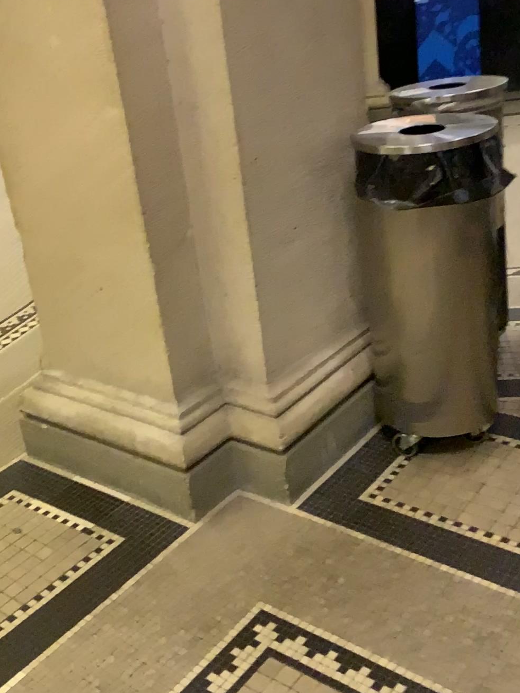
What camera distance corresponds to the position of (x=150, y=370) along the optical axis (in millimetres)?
2247

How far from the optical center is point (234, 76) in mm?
1989

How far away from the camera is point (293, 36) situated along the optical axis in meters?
2.15

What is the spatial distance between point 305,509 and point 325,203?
2.79ft

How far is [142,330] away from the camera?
221 cm

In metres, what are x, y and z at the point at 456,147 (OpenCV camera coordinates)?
(0.48, -0.48, 2.04)

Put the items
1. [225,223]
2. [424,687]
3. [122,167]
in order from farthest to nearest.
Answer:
[225,223], [122,167], [424,687]

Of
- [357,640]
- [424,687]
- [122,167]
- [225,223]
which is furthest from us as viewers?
[225,223]

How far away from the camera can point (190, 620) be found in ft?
6.40

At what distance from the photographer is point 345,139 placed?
240 centimetres

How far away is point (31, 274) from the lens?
242cm

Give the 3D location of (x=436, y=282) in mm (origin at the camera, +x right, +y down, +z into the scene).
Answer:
(455, -165, 2175)

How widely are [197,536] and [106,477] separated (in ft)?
1.18

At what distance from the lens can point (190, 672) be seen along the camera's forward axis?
5.93ft

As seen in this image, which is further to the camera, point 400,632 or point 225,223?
point 225,223

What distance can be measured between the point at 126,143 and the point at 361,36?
32.4 inches

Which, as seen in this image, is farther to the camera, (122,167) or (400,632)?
(122,167)

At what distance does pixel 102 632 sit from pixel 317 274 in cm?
111

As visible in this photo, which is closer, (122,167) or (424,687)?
(424,687)

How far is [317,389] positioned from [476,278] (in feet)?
1.76

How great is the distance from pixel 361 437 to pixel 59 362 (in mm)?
931

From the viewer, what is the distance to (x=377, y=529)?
2.19m

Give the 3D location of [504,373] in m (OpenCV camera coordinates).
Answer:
(0.81, 0.09, 2.81)
